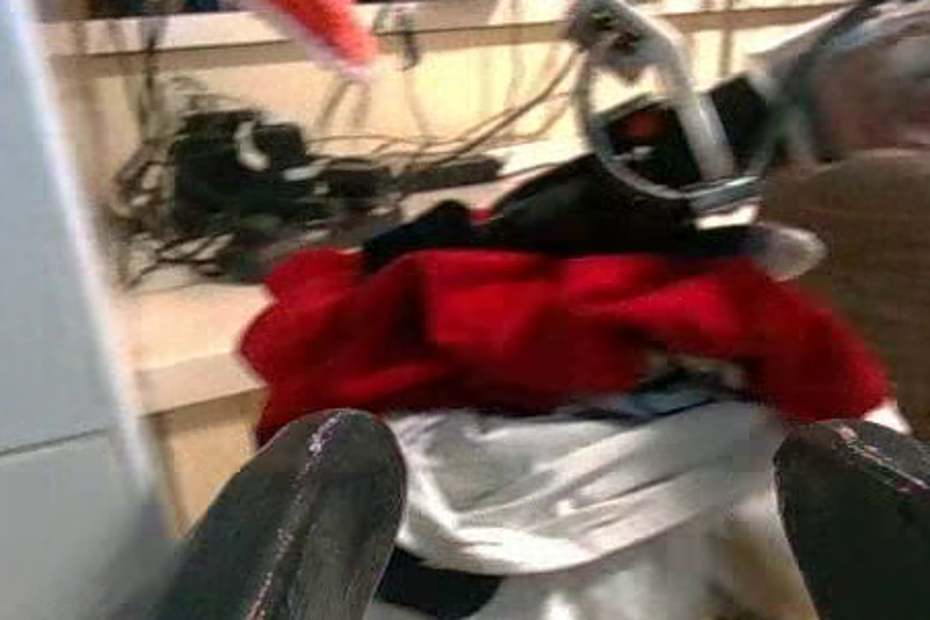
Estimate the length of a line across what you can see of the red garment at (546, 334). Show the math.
Actual size ≈ 25.5 cm
Edges: (243, 344), (844, 326)
Size in pixels = √((844 - 243)² + (344 - 326)²) = 601 px
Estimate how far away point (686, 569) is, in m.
0.310
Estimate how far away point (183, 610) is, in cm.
6.2
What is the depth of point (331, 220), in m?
0.855
